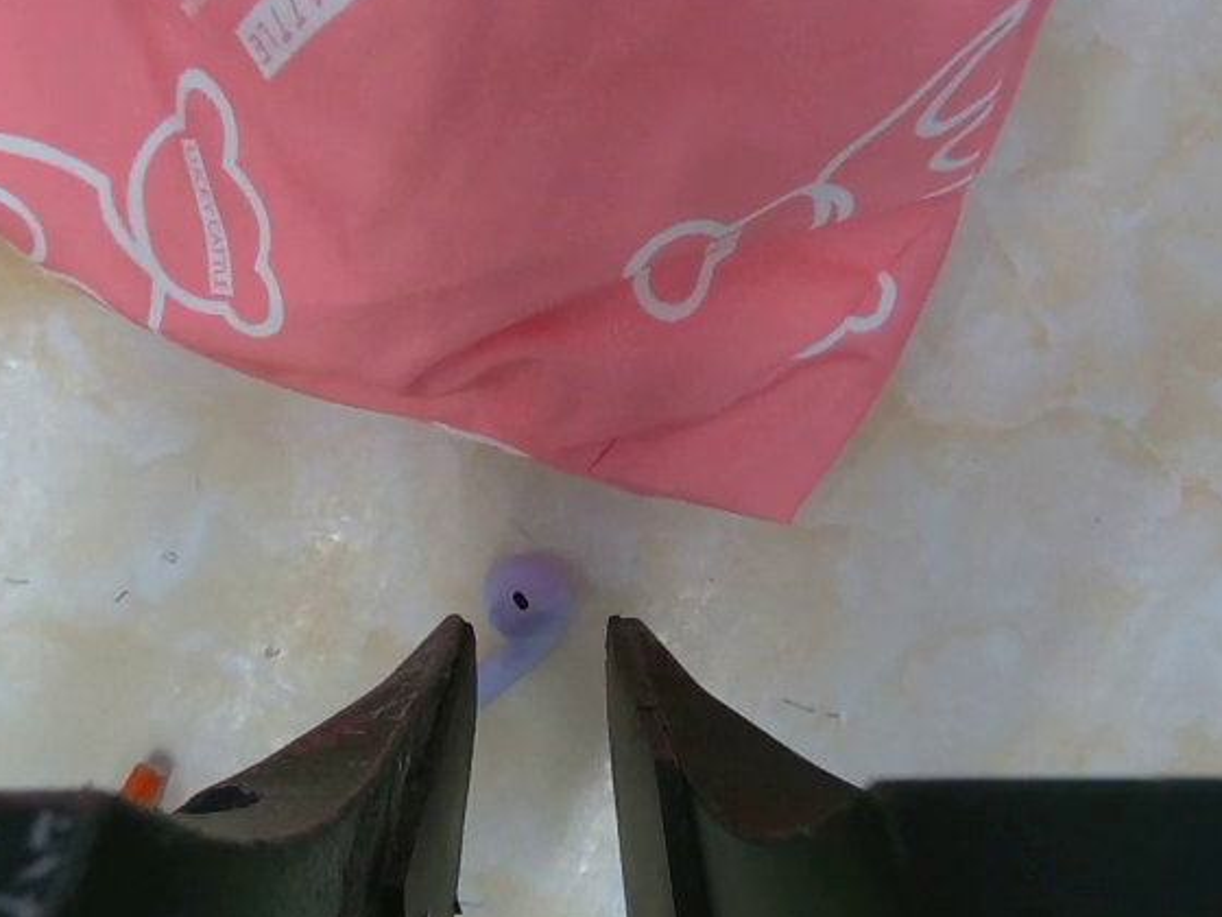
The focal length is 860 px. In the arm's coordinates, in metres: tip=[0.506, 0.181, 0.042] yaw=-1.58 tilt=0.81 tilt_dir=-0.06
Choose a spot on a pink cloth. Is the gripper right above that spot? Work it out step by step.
Pink cloth: pixel (614, 230)
Going straight down, the gripper lands at: (543, 621)
Error right in the picture ≈ 0.004 m
Error up in the picture ≈ 0.055 m
Picture right, in the arm's axes = (cos(yaw), sin(yaw)) = (cos(-1.58), sin(-1.58)) = (-0.009, -1.000)
Picture up, in the arm's axes = (-sin(yaw), cos(yaw)) = (1.000, -0.009)
Move = error right × picture right + error up × picture up = 0.004 × (-0.009, -1.000) + 0.055 × (1.000, -0.009) = (0.055, -0.004) m
Target = tip + move = (0.506, 0.181) + (0.055, -0.004) = (0.561, 0.177) m
Length of the move = √(0.055² + (-0.004)²) = 0.055 m
Lined up (within 0.02 m)? 0.055 ≥ 0.02, so no
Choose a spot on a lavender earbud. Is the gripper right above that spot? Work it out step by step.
Lavender earbud: pixel (526, 586)
Going straight down, the gripper lands at: (543, 621)
Error right in the picture ≈ -0.003 m
Error up in the picture ≈ 0.006 m
Picture right, in the arm's axes = (cos(yaw), sin(yaw)) = (cos(-1.58), sin(-1.58)) = (-0.009, -1.000)
Picture up, in the arm's axes = (-sin(yaw), cos(yaw)) = (1.000, -0.009)
Move = error right × picture right + error up × picture up = -0.003 × (-0.009, -1.000) + 0.006 × (1.000, -0.009) = (0.006, 0.003) m
Target = tip + move = (0.506, 0.181) + (0.006, 0.003) = (0.512, 0.184) m
Length of the move = √(0.006² + 0.003²) = 0.007 m
Lined up (within 0.02 m)? 0.007 < 0.02, so yes
